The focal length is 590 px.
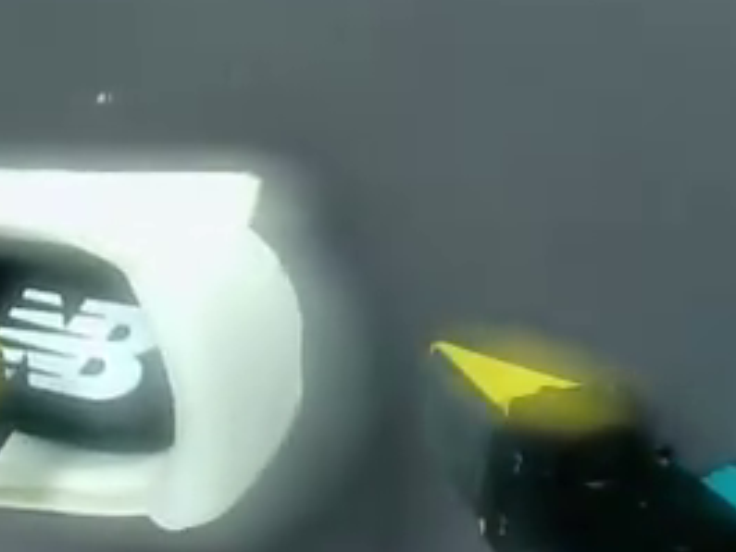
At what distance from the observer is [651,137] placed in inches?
8.56

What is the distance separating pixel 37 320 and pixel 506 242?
15.9 cm

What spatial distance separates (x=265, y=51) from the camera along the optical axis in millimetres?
188

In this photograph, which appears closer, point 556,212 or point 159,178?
point 159,178

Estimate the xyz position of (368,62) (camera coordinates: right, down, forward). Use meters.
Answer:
(0.001, -0.073, 0.195)

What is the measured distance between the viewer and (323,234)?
20.1 centimetres

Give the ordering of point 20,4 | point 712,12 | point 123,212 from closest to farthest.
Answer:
point 123,212 < point 20,4 < point 712,12

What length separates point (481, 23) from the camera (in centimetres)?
19.9

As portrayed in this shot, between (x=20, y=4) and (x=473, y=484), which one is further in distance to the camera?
(x=20, y=4)

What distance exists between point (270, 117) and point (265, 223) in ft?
0.119

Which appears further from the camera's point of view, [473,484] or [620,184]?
[620,184]

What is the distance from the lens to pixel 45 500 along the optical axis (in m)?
0.120

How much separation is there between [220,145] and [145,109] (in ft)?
0.097

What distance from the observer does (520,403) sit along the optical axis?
0.294ft

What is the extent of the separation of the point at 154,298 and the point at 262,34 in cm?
12.0

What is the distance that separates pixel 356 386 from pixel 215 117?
10.8cm

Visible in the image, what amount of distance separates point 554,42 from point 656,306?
0.115 meters

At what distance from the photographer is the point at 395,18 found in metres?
0.194

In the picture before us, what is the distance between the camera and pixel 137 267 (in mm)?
108

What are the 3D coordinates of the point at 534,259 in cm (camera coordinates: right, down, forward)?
(6.3, -0.4, 21.5)

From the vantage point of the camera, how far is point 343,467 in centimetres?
21.5

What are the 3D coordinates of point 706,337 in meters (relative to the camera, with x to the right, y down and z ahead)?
(0.156, 0.036, 0.236)

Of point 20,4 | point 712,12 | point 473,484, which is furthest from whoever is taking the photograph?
point 712,12
